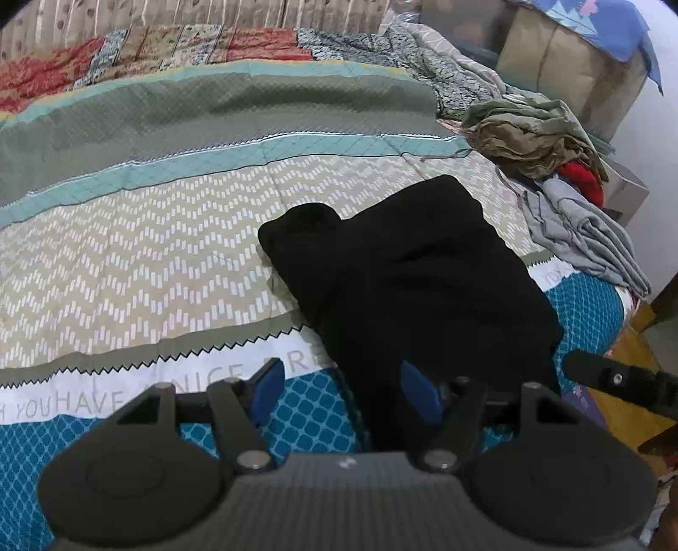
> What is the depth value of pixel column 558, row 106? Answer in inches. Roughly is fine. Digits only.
16
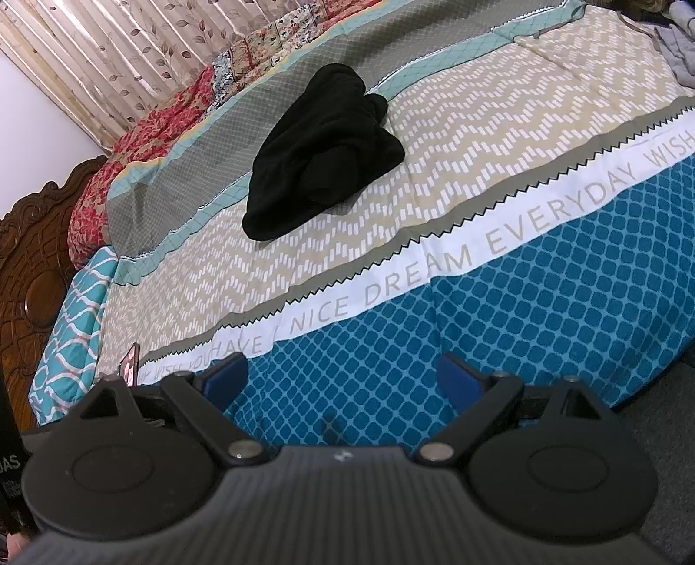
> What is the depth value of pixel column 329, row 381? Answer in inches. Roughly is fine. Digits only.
9
